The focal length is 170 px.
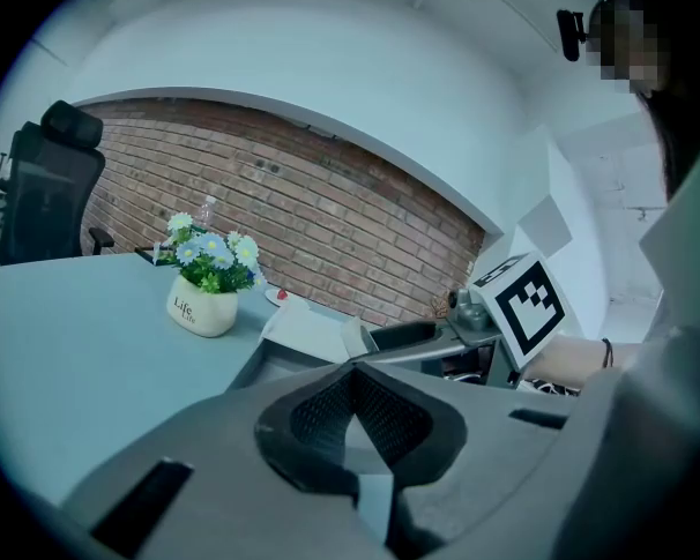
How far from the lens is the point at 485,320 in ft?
0.386

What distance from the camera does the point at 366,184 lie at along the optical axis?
68.3 cm

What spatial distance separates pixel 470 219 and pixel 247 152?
1.114 m

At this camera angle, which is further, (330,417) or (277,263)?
(277,263)

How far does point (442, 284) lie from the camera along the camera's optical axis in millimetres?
813

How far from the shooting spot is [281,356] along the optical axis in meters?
0.244

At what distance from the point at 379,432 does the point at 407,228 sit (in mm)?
773

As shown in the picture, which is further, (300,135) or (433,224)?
(433,224)

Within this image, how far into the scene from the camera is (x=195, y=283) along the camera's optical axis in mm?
217

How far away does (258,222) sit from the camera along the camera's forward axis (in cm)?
63.6

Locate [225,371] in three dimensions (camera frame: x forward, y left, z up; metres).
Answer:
(0.200, 0.175, -0.129)

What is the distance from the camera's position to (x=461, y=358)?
0.124m

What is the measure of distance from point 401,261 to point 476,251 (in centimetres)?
46.8

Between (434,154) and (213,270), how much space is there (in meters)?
0.816

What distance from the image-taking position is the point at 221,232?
614 mm

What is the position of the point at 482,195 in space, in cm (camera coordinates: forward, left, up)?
(63.5, -60.1, 38.2)

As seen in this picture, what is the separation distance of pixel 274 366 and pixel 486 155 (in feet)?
3.767

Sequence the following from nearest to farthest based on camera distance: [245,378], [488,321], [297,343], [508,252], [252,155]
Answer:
[488,321] < [245,378] < [297,343] < [252,155] < [508,252]

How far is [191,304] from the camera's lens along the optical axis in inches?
8.48

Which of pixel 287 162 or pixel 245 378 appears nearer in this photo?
pixel 245 378

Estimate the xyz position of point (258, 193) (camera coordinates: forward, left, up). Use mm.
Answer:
(618, 373, 352)

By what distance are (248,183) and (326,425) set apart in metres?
0.817

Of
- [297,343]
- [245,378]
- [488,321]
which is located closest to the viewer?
[488,321]
